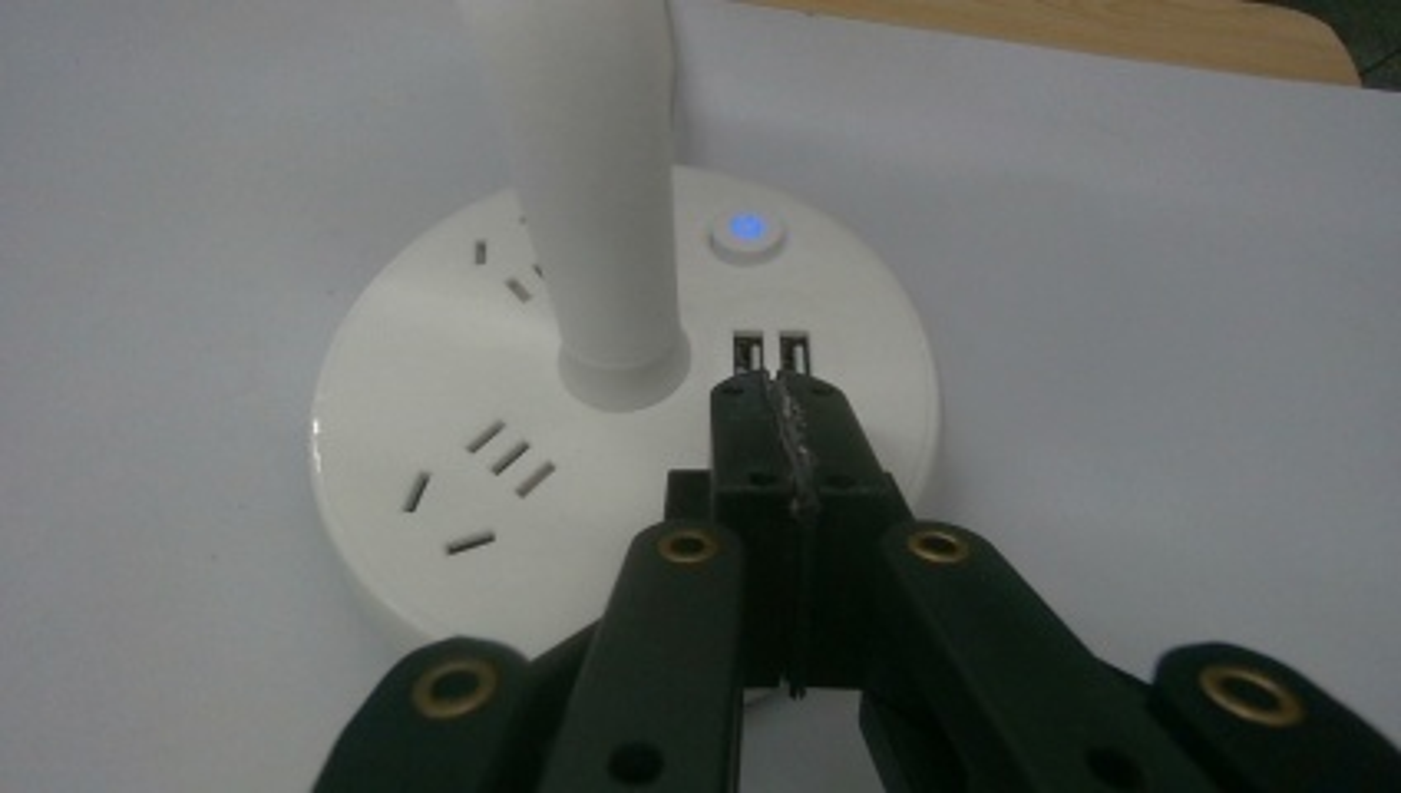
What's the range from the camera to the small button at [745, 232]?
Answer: 0.149 m
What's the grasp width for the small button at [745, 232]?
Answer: 0.015 m
